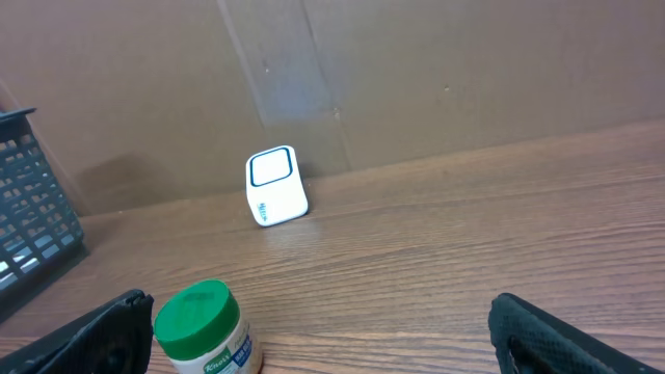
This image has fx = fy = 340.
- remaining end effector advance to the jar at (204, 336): 112 millimetres.
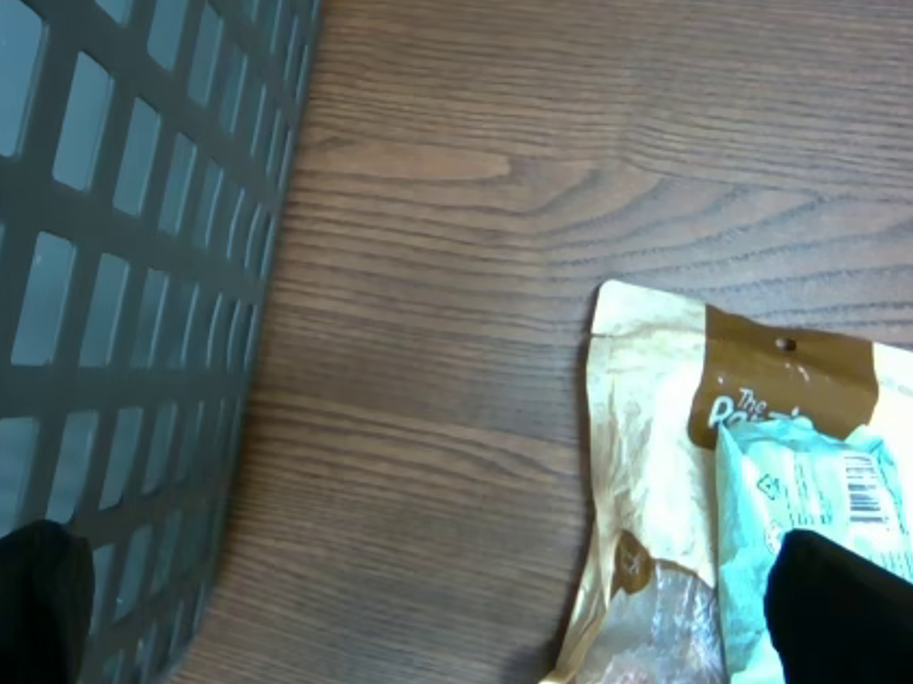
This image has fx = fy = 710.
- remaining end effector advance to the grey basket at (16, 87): 55 millimetres.
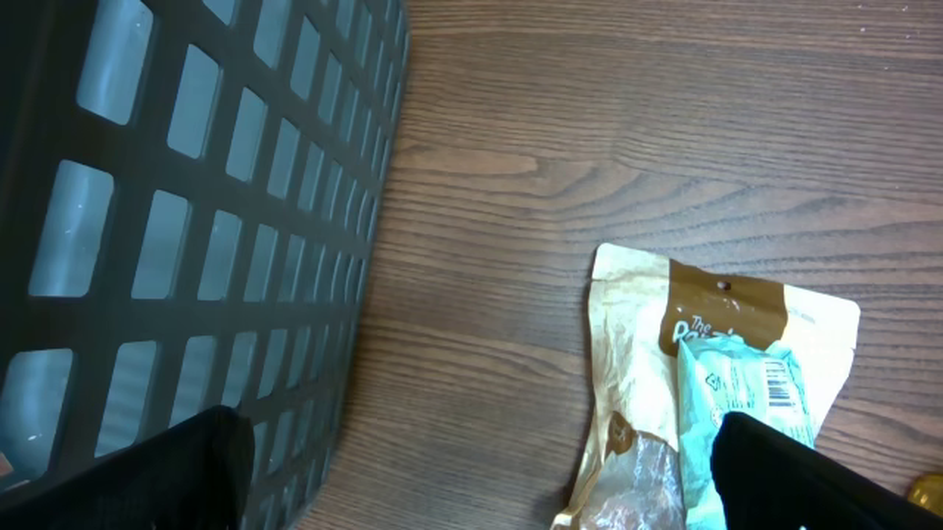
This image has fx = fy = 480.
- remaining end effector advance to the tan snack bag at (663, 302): 165 millimetres.
